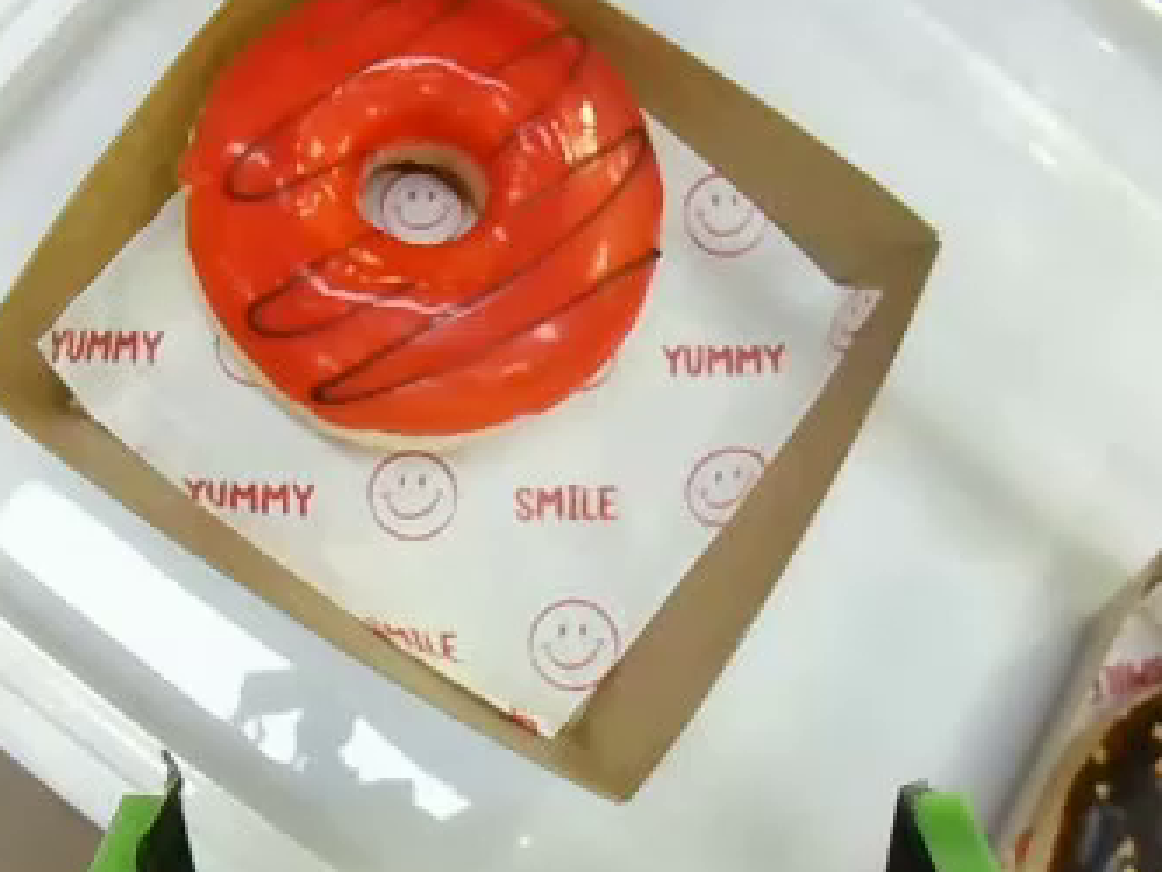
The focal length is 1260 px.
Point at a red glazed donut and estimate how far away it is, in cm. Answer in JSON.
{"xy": [385, 336], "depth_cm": 22.0}
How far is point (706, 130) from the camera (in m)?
0.254
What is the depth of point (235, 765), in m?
0.228
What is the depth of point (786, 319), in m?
0.263
